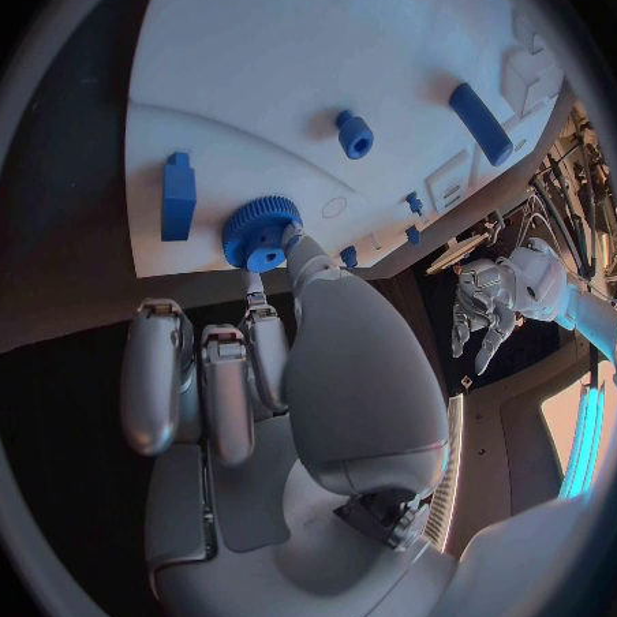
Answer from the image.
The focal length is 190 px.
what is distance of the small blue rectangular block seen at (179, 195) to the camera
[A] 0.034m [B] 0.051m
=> B
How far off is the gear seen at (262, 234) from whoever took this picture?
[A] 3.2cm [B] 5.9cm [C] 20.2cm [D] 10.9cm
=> D
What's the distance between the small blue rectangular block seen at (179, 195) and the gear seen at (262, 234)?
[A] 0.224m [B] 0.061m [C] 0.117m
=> B
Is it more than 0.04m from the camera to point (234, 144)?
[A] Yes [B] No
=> A
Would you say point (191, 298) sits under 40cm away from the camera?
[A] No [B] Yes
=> B
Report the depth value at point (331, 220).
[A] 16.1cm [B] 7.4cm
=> A
